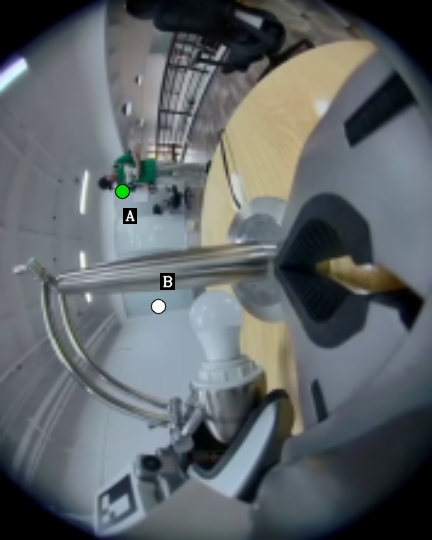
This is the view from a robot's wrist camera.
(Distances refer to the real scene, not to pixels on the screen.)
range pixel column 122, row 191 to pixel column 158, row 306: 4.27 m
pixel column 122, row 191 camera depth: 3.40 m
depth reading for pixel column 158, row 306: 4.24 m
